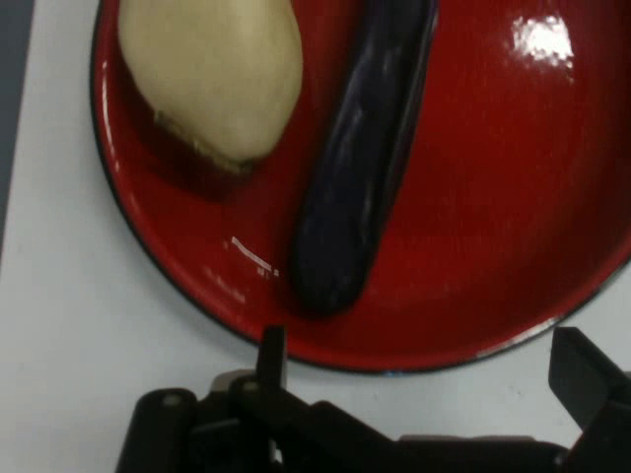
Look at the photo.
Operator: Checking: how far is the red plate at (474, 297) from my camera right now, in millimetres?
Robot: around 264 millimetres
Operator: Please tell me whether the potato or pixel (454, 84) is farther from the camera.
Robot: pixel (454, 84)
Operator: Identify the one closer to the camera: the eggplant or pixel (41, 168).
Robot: the eggplant
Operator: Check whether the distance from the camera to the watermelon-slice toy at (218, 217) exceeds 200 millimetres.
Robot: I can't answer that: there isn't a watermelon-slice toy in the photo.
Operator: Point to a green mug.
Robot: This image doesn't seem to have a green mug in it.
